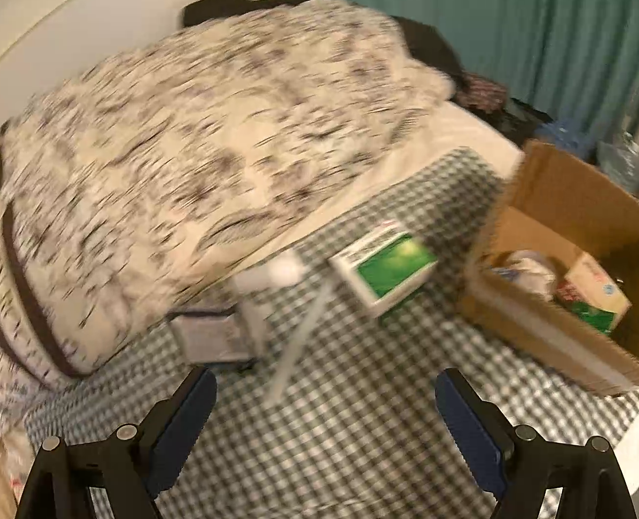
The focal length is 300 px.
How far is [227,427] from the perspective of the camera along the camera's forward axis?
0.318 meters

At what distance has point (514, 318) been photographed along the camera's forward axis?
264 mm

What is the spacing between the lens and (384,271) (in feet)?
1.031

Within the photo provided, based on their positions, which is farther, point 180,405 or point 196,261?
point 196,261

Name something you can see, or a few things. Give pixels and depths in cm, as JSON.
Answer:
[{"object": "grey pack", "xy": [212, 338], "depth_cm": 32.6}, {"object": "checked cloth", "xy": [337, 443], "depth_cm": 29.7}, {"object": "small white bottle", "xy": [268, 277], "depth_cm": 39.7}, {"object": "green-and-white box", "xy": [386, 267], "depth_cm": 31.6}, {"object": "white stick", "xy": [298, 340], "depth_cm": 36.5}, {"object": "flowered quilt", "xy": [166, 150], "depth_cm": 34.2}]

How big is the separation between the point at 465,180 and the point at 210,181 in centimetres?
39.7

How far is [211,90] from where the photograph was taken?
0.397 metres

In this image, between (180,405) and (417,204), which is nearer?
(180,405)

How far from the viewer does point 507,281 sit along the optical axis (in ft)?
0.753

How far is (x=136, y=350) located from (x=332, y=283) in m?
0.302

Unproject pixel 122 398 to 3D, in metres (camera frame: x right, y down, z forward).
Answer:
(-0.288, 0.192, 0.335)

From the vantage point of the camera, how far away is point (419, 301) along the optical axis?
0.368 m

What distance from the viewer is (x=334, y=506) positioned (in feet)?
0.826

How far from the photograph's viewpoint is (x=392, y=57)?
48.3 centimetres

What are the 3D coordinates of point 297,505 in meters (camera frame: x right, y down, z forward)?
(-0.028, 0.277, 0.257)

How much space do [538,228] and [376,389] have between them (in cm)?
34.9

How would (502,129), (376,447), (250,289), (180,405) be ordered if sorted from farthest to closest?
(502,129)
(250,289)
(376,447)
(180,405)

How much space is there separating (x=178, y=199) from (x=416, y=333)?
34.8cm
